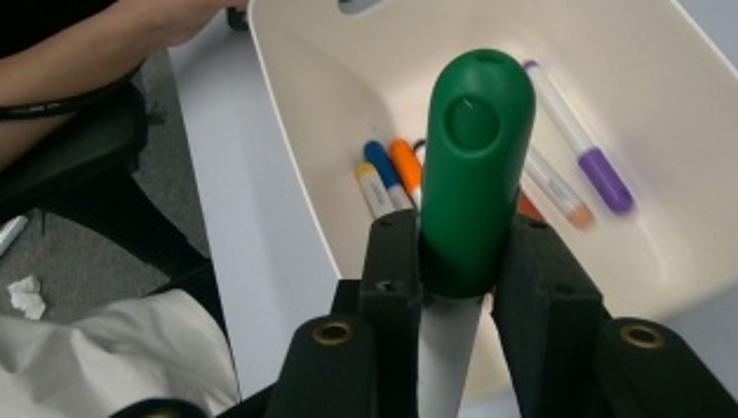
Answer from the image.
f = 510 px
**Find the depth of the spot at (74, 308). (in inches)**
Roughly 51.4 inches.

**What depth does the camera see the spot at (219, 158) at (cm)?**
Around 45.0 centimeters.

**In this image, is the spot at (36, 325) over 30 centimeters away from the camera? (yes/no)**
yes

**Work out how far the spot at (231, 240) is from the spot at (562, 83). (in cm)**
Estimated: 28.1 centimeters.

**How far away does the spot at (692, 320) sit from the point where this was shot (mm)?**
Roughly 293 millimeters.

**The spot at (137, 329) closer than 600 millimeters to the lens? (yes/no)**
yes

